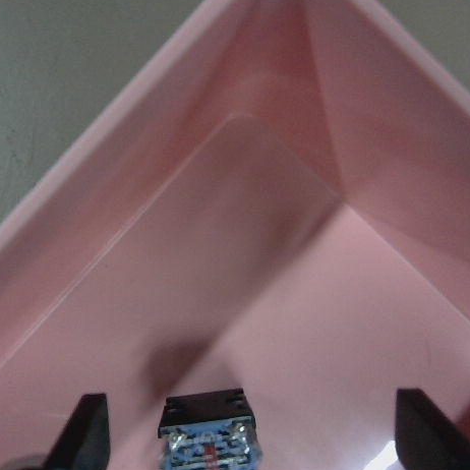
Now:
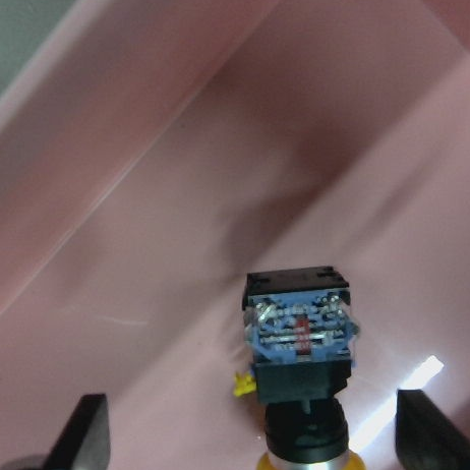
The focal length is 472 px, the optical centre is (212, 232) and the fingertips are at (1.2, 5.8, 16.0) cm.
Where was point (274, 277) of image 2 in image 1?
[188, 403]
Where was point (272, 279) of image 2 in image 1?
[186, 406]
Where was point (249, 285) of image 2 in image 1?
[164, 414]
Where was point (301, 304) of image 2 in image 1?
[209, 433]
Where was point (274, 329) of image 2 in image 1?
[184, 457]
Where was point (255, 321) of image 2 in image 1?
[168, 451]
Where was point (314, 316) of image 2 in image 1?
[221, 444]
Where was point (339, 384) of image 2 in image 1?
out of view
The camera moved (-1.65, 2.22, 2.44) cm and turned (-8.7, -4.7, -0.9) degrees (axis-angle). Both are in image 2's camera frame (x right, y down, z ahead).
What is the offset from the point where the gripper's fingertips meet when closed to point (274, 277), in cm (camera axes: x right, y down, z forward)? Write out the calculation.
In image 1: (188, 403)
Lens distortion: small
Without the rotation = (188, 403) rotated by (8.7, 4.7, 0.9) degrees = (225, 325)
Disparity in x = 225 - 274 = -49 px
Pixels from centre = 225 - 212 = 13 px
Depth = (focal length × move right - pixels from centre × move ahead) / disparity = (472 × (-1.65) - 13 × 2.44) / (-49) = (-778.8 - 31.72) / (-49) = -810.52 / (-49) = 16.5 cm
Right of the camera = (x - centre x) × depth / focal length = (274 - 212) × 16.5 / 472 = 2.2 cm
Down from the camera = (y - centre y) × depth / focal length = (277 - 232) × 16.5 / 472 = 1.6 cm
From the fingertips = (right, down, depth) - fingertips = (2.2, 1.6, 16.5) - (1.2, 5.8, 16.0) = (1.0, -4.2, 0.5) cm
Would the fingertips close on that exact spot? no
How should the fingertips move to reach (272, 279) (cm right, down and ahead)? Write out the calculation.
In image 1: (186, 406)
Lens distortion: small
Without the rotation = (186, 406) rotated by (8.7, 4.7, 0.9) degrees = (223, 328)
Disparity in x = 223 - 272 = -49 px
Pixels from centre = 223 - 212 = 11 px
Depth = (focal length × move right - pixels from centre × move ahead) / disparity = (472 × (-1.65) - 11 × 2.44) / (-49) = (-778.8 - 26.84) / (-49) = -805.64 / (-49) = 16.4 cm
Right of the camera = (x - centre x) × depth / focal length = (272 - 212) × 16.4 / 472 = 2.1 cm
Down from the camera = (y - centre y) × depth / focal length = (279 - 232) × 16.4 / 472 = 1.6 cm
From the fingertips = (right, down, depth) - fingertips = (2.1, 1.6, 16.4) - (1.2, 5.8, 16.0) = (0.9, -4.2, 0.4) cm
Would the fingertips close on that exact spot? no
